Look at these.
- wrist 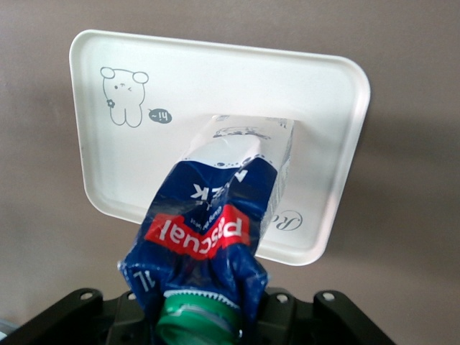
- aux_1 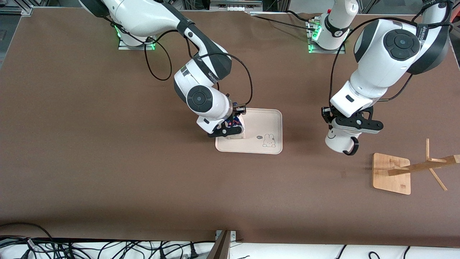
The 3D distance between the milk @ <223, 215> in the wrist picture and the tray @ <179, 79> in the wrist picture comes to 21.4 centimeters.
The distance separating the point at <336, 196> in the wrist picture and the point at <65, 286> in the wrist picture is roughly 46.9 centimeters.
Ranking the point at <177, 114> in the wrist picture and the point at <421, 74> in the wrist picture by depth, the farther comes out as the point at <177, 114> in the wrist picture.
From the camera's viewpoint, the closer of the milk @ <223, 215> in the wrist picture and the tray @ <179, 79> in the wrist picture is the milk.
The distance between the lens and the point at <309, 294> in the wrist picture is 34.0 centimeters.
